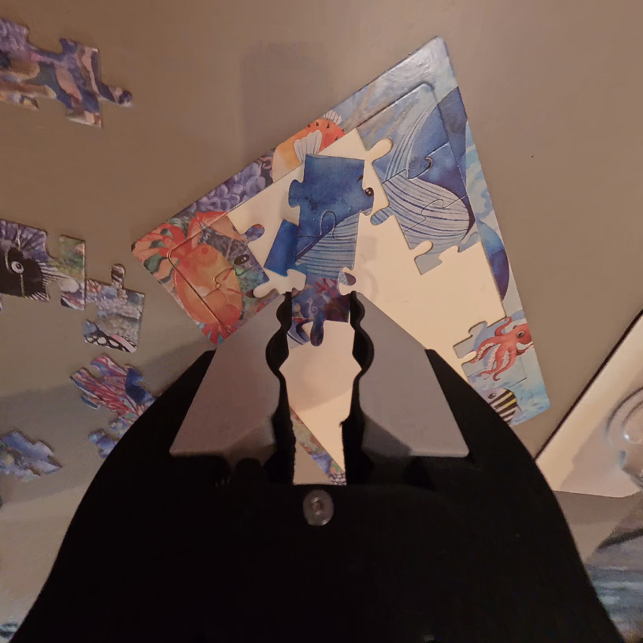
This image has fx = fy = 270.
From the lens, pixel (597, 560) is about 191.4 cm away.
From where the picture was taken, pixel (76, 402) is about 20.5 cm away.
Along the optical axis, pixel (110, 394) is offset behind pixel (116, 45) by 7.0 cm.
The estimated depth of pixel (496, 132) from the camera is 16.6 cm.
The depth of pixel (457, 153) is 16.8 cm.
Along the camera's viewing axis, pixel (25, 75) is 13.5 cm out.
